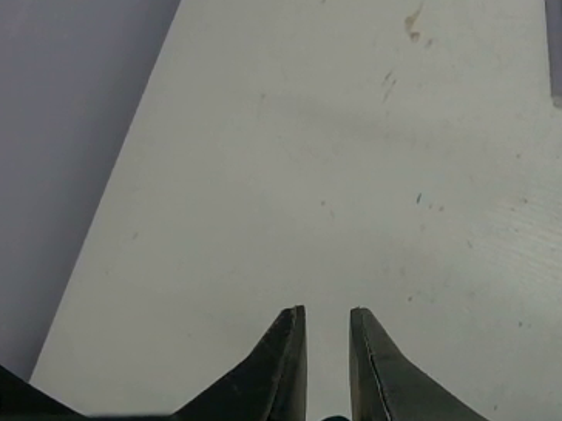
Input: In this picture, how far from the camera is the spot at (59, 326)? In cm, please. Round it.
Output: 63 cm.
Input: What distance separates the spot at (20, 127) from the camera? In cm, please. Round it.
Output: 61 cm.
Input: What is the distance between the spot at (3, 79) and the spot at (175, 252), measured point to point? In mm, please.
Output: 237 mm.
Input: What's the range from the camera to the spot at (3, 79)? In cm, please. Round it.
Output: 59 cm.
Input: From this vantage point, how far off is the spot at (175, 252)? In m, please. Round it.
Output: 0.53 m.
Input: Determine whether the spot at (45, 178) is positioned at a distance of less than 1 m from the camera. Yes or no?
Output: Yes.
